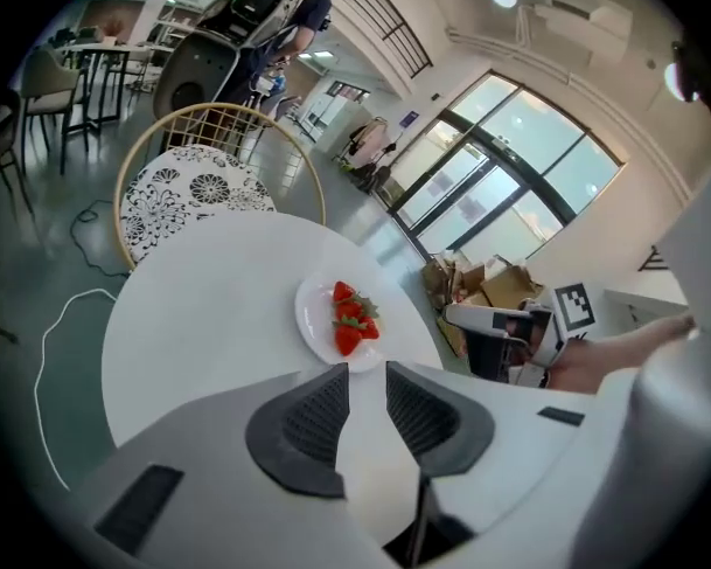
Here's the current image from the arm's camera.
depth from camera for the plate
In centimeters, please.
It's 24 cm away.
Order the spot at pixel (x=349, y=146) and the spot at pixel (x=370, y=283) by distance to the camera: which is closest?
The spot at pixel (x=370, y=283) is closer.
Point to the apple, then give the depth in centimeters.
This photo doesn't show any apple.
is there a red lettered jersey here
no
